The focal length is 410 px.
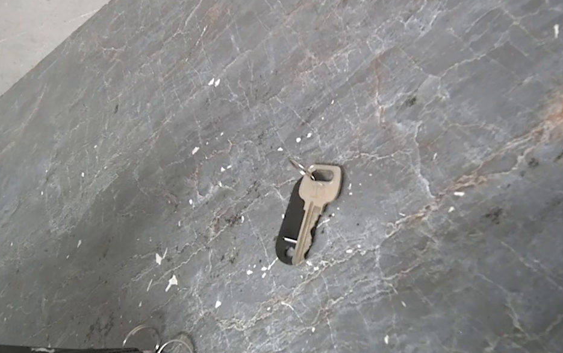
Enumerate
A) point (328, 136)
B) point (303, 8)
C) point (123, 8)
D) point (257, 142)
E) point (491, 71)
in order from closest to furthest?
point (491, 71)
point (328, 136)
point (257, 142)
point (303, 8)
point (123, 8)

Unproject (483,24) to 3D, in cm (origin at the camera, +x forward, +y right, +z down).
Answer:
(19.7, 10.0, -6.9)

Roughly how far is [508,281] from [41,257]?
38.8cm

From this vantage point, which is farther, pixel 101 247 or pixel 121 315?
pixel 101 247

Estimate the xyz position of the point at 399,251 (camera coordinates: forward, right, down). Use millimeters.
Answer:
(178, 54, 32)

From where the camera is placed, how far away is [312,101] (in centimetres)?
25.0

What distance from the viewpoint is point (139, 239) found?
0.997 ft

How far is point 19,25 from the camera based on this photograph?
0.583 m

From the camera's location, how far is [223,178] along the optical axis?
0.895 ft

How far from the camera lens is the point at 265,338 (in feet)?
0.672

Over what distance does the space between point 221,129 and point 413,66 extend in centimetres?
13.9

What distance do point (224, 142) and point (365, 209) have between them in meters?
0.124

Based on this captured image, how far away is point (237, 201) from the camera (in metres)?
0.257

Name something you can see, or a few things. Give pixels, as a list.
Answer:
- small ring [298, 166]

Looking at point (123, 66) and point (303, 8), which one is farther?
point (123, 66)

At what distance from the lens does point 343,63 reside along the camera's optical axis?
0.808 ft

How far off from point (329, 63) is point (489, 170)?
122mm

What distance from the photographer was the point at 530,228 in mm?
148
